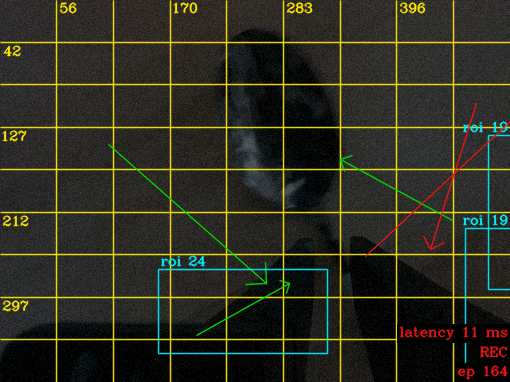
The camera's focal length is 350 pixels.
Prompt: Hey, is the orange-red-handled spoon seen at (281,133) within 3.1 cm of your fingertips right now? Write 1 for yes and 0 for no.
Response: 0

